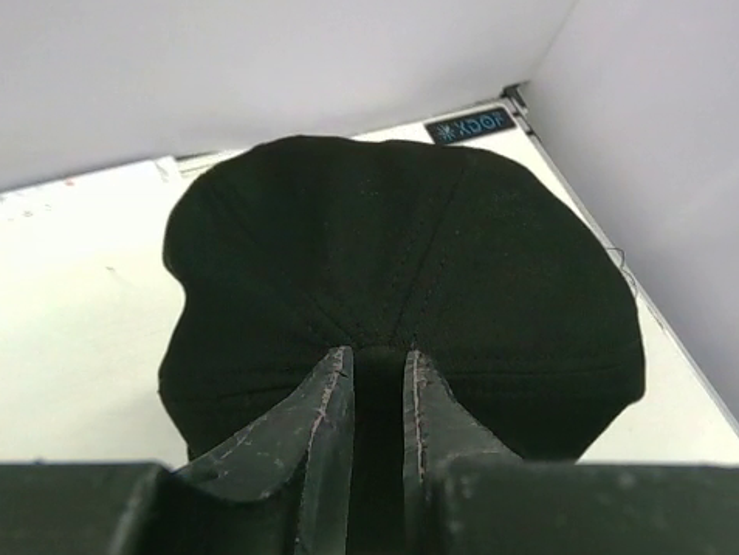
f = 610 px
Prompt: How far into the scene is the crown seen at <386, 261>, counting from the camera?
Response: 16.8 centimeters.

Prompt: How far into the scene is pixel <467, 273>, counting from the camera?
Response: 17.1 centimeters.

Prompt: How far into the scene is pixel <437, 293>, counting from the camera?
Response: 16.5 centimeters.

